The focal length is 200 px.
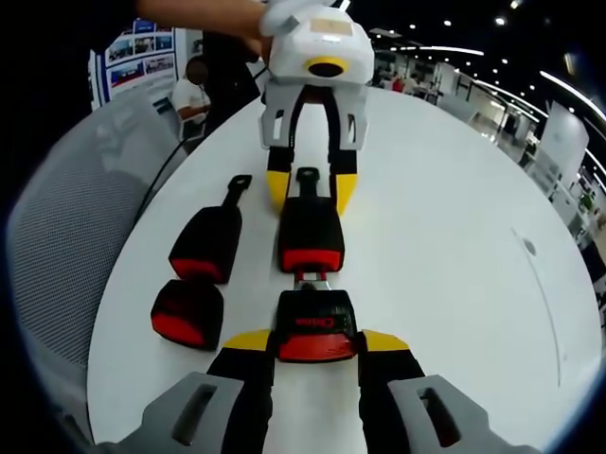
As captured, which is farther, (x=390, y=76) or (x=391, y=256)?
(x=390, y=76)

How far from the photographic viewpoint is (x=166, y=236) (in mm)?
186

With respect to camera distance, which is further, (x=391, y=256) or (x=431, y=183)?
(x=431, y=183)

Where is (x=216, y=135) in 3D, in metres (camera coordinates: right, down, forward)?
(-0.211, -0.227, 0.379)

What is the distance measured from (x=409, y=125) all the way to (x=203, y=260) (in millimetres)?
628

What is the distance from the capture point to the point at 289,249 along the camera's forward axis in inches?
5.73

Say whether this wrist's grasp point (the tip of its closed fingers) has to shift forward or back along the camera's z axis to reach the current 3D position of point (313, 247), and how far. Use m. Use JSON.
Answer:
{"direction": "forward", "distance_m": 0.020}

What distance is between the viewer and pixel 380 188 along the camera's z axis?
0.813ft

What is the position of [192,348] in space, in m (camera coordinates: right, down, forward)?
(-0.089, 0.086, 0.117)

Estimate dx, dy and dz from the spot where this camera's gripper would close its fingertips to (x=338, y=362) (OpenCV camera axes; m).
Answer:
(0.016, 0.026, -0.007)

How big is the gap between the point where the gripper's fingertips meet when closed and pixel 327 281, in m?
0.039

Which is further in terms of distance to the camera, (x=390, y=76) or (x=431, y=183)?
(x=390, y=76)

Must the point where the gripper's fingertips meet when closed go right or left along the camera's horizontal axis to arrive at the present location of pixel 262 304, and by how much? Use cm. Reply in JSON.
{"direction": "left", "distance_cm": 4.0}

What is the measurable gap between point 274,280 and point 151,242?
0.159 m

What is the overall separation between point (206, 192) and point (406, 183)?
0.917ft

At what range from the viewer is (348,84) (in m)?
0.135

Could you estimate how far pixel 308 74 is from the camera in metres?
0.120

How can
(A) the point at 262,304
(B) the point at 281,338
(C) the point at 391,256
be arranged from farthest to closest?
(C) the point at 391,256, (A) the point at 262,304, (B) the point at 281,338

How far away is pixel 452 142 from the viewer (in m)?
0.452

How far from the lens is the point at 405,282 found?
0.160m

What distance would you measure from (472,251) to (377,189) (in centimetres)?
14.7

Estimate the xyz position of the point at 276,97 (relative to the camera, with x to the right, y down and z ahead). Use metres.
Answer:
(-0.029, -0.118, 0.140)

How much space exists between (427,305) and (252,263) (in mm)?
158

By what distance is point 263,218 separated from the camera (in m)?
0.207

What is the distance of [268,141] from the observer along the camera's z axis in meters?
0.160

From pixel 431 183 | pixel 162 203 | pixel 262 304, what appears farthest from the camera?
pixel 431 183

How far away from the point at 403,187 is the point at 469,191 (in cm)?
15.4
